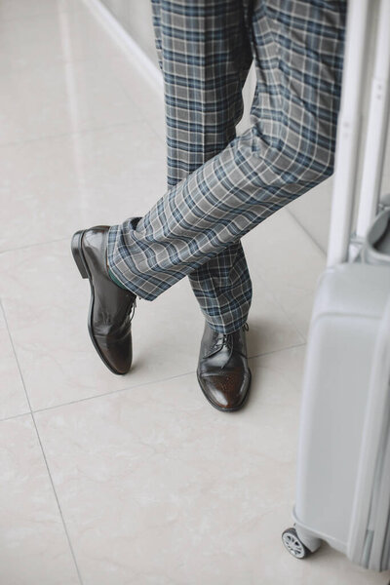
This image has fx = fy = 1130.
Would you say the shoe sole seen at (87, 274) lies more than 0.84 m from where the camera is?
Yep
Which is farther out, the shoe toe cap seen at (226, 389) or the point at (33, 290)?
My answer is the point at (33, 290).
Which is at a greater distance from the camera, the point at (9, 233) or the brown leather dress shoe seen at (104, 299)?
The point at (9, 233), it's more distant.
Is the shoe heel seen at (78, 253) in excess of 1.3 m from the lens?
Yep
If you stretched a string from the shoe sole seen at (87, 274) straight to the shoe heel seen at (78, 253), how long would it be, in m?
Estimated: 0.05 m.
